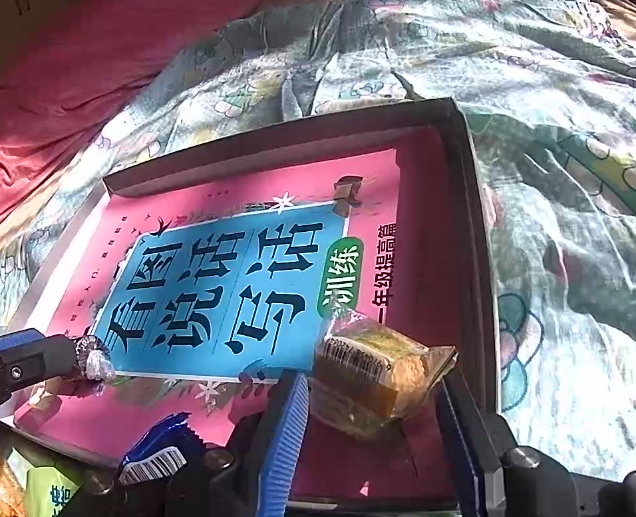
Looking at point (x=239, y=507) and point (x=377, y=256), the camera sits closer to point (x=239, y=507).
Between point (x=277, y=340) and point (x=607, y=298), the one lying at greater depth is point (x=277, y=340).
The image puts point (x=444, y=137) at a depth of 23 centimeters.
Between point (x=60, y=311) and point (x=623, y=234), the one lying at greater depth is point (x=60, y=311).
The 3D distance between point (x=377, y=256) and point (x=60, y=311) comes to 24 centimeters.
